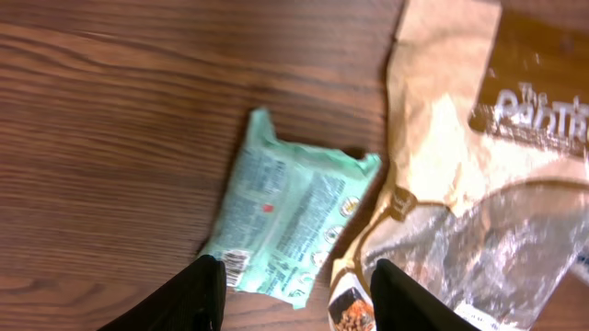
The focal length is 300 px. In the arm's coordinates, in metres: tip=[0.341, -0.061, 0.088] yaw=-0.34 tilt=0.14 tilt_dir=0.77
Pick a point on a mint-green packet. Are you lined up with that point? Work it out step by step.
Mint-green packet: pixel (299, 184)
Where the gripper would land: (286, 187)
Error right in the picture ~ 0.007 m
Error up in the picture ~ 0.002 m
Picture right, in the arm's axes = (cos(yaw), sin(yaw)) = (cos(-0.34), sin(-0.34)) = (0.943, -0.333)
Picture up, in the arm's axes = (-sin(yaw), cos(yaw)) = (0.333, 0.943)
Move = error right * picture right + error up * picture up = 0.007 * (0.943, -0.333) + 0.002 * (0.333, 0.943) = (0.007, 0.000) m
Goal = tip + move = (0.341, -0.061) + (0.007, 0.000) = (0.348, -0.061) m
Distance to move = sqrt(0.007**2 + 0.000**2) = 0.007 m
Lined up (within 0.02 m)? 0.007 < 0.02, so yes
